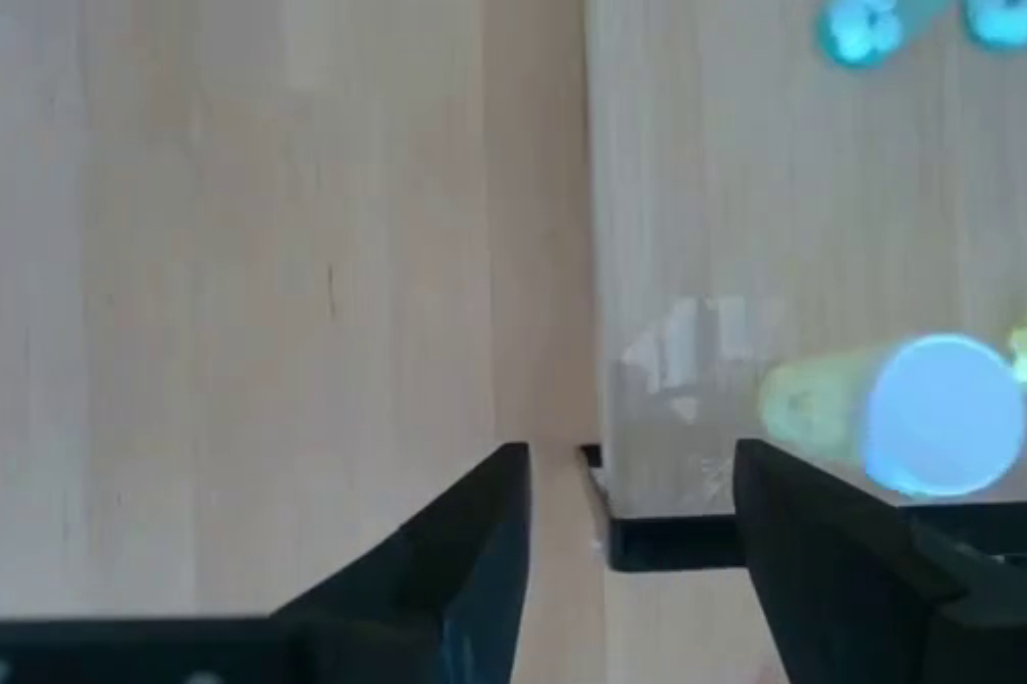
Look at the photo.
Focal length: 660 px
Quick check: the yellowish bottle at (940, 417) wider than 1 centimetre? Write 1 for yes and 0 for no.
1
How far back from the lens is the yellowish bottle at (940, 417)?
Its depth is about 106 millimetres.
